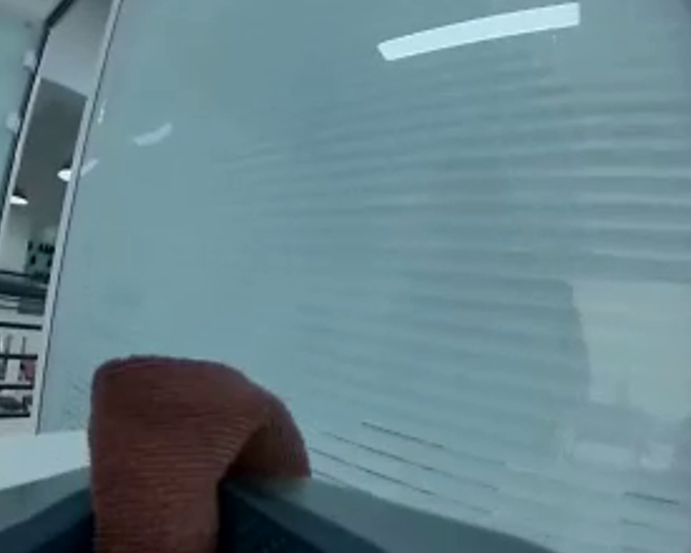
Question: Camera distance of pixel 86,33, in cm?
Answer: It's 141.8 cm away.

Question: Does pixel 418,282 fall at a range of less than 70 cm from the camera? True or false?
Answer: True

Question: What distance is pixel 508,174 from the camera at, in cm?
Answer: 37.0 cm or so.

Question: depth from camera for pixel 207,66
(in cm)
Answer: 58.8 cm, roughly.

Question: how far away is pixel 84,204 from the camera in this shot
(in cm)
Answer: 72.2 cm from the camera.

